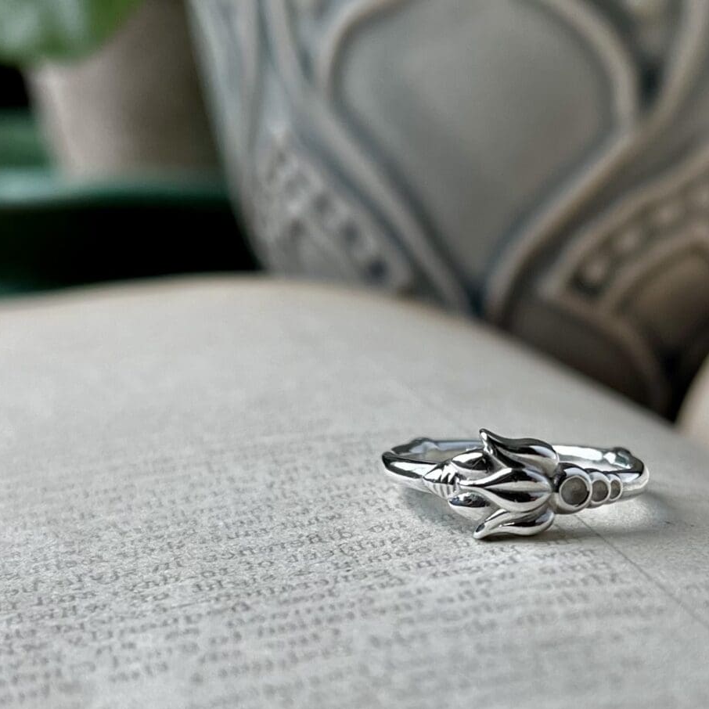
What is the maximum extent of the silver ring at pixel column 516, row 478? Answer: 21 mm
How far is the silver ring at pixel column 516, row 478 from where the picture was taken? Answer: 134 mm
